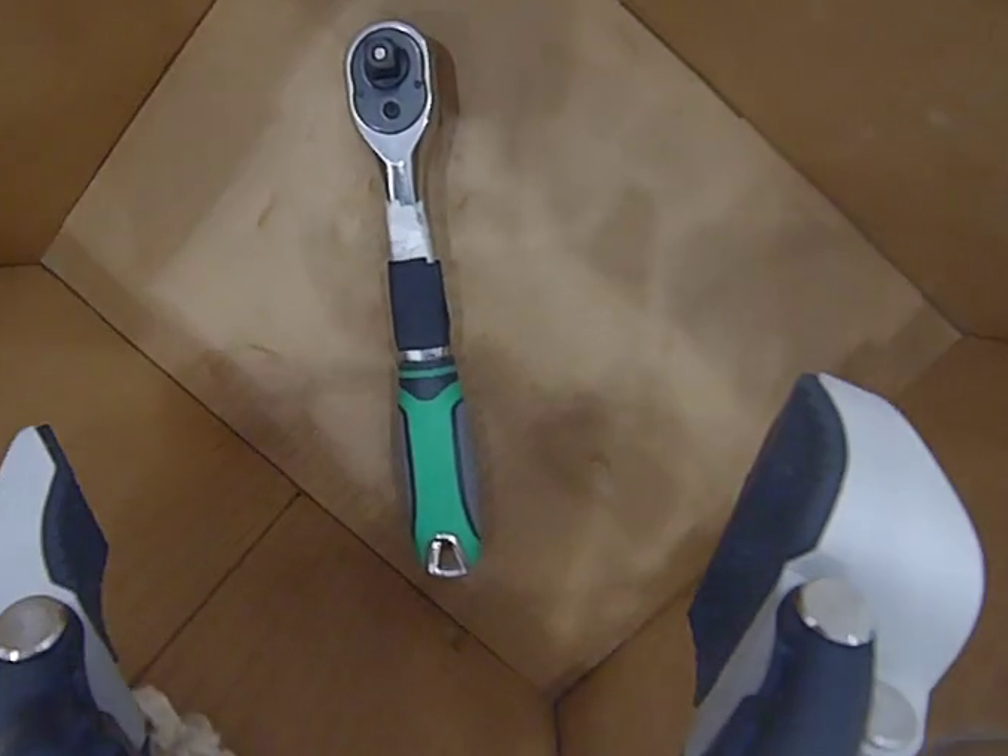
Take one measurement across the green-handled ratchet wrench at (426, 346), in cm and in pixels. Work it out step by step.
True size ≈ 20.8 cm
Endpoints: (383, 23), (457, 576)
Size in pixels = √((457 − 383)² + (576 − 23)²) = 558 px
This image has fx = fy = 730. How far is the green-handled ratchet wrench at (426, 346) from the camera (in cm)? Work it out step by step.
Depth = focal length × true size ÷ size in pixels = 730 × 20.8 ÷ 558 = 27.2 cm
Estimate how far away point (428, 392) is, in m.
0.272
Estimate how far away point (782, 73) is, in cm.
21.2
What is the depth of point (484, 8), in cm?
26.6
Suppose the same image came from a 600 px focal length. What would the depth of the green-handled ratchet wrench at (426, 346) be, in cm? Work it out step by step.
Depth = focal length × true size ÷ size in pixels = 600 × 20.8 ÷ 558 = 22.4 cm
